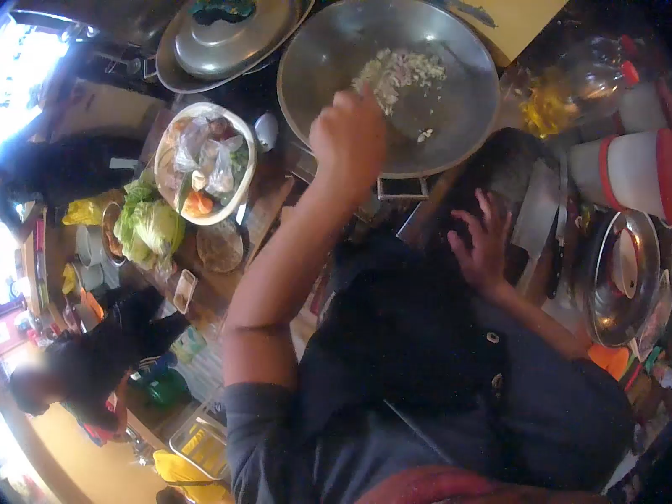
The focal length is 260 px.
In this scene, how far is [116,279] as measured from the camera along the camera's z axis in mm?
1813

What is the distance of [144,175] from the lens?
0.65 meters

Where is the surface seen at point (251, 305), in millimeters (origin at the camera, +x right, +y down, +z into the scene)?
(-95, 60, 277)

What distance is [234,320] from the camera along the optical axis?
0.28 m

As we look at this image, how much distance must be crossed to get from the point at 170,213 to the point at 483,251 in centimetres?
75.2

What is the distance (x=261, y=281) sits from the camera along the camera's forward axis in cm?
27.3

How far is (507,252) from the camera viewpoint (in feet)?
1.24

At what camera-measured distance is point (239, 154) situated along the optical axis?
0.62 metres

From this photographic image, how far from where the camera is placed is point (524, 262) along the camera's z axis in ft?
1.23

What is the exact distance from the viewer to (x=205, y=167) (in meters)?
0.56

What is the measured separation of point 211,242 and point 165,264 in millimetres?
165

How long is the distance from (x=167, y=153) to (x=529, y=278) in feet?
3.03

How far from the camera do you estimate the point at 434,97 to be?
1.412 feet

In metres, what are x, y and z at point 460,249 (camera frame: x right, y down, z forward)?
(0.197, -0.004, 0.376)

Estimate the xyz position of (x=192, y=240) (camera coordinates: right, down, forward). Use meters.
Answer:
(-0.464, -0.040, 0.746)
